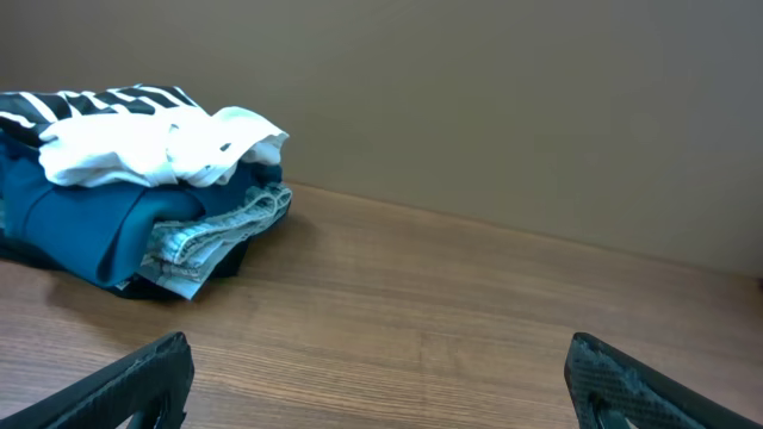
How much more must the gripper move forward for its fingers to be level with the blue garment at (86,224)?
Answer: 17.8 cm
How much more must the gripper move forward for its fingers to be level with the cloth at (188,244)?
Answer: 22.0 cm
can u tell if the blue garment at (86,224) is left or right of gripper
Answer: Left
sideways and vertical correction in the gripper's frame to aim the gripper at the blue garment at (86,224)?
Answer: 21.7 cm to the left, 5.7 cm down
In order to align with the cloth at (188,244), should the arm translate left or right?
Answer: Left
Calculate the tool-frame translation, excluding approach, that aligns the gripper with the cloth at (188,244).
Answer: 16.9 cm to the left, 9.9 cm down
